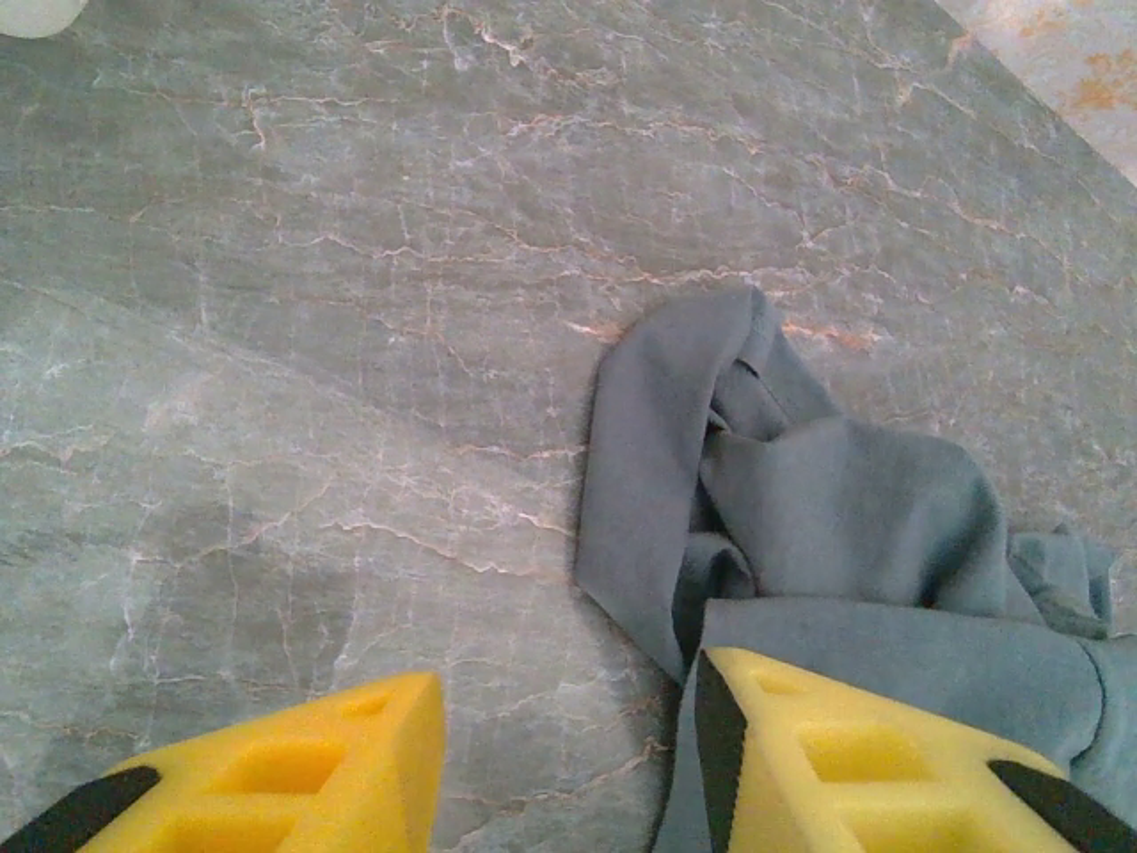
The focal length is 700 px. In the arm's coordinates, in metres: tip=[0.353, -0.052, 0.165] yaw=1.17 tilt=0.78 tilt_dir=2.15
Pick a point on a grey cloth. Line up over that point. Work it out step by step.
Grey cloth: at (775, 525)
Where the gripper would land: (344, 609)
Gap right in the image ≈ 0.141 m
Gap up in the image ≈ 0.027 m
Image right, in the arm's axes = (cos(yaw), sin(yaw)) = (cos(1.17), sin(1.17)) = (0.390, 0.921)
Image up, in the arm's axes = (-sin(yaw), cos(yaw)) = (-0.921, 0.390)
Move = gap right * image right + gap up * image up = 0.141 * (0.390, 0.921) + 0.027 * (-0.921, 0.390) = (0.030, 0.140) m
Target = tip + move = (0.353, -0.052) + (0.030, 0.140) = (0.383, 0.088) m
Length of the move = sqrt(0.030^2 + 0.140^2) = 0.143 m
Lined up before the move (within 0.02 m)? 0.143 >= 0.02, so no
